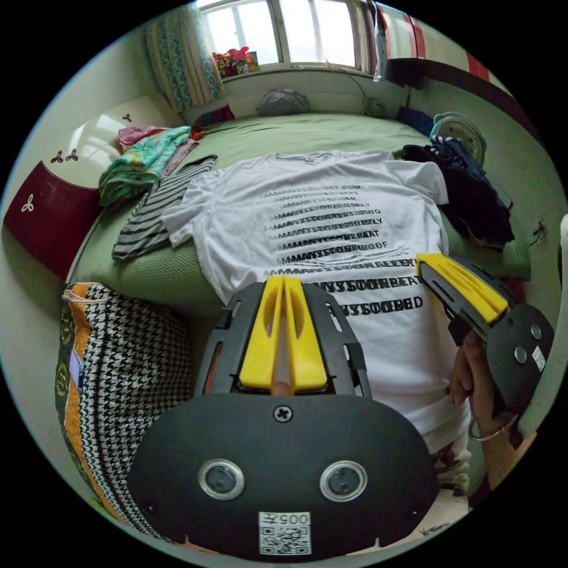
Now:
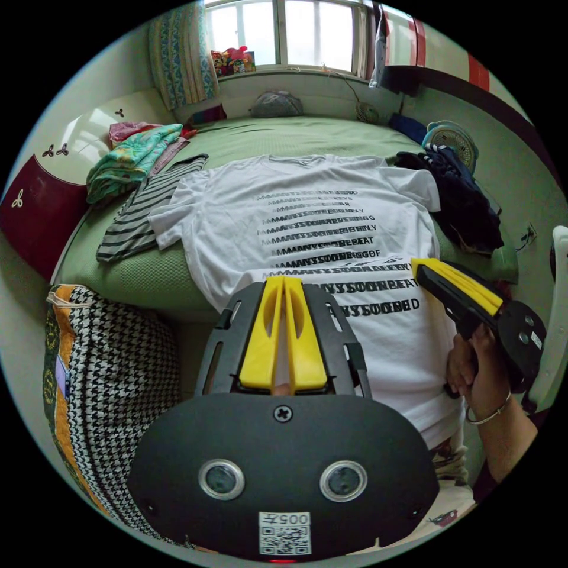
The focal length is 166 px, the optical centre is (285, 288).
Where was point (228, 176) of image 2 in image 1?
[237, 176]
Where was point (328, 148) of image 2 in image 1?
[335, 144]
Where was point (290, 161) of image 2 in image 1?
[297, 158]
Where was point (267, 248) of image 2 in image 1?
[274, 243]
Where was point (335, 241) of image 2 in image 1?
[340, 235]
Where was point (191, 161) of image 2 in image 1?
[201, 162]
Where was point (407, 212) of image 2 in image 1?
[414, 204]
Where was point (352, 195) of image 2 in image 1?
[359, 189]
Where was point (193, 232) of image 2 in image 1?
[204, 230]
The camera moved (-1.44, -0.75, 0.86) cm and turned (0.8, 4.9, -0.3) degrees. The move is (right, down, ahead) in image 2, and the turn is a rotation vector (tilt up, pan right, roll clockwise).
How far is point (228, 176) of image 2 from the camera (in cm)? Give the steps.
Same point in image 1: (237, 176)
Lens distortion: too large to triangulate
Depth ≈ 38.9 cm
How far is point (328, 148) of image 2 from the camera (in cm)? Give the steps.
Same point in image 1: (335, 144)
Lens distortion: too large to triangulate
Depth ≈ 49.3 cm
